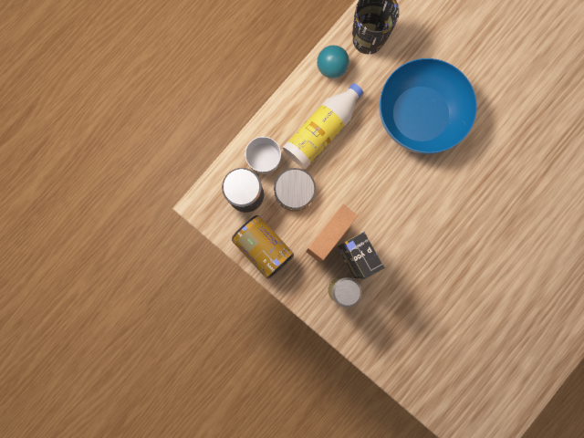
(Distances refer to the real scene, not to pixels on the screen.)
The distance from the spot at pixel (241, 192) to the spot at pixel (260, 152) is 145 mm.
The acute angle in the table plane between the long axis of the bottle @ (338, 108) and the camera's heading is 42°.
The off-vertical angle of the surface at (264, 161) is 90°.
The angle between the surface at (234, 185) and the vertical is 90°.
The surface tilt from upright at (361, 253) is 90°.
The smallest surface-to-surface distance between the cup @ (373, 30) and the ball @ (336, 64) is 29 mm.
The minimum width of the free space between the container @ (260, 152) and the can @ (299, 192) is 15 mm.
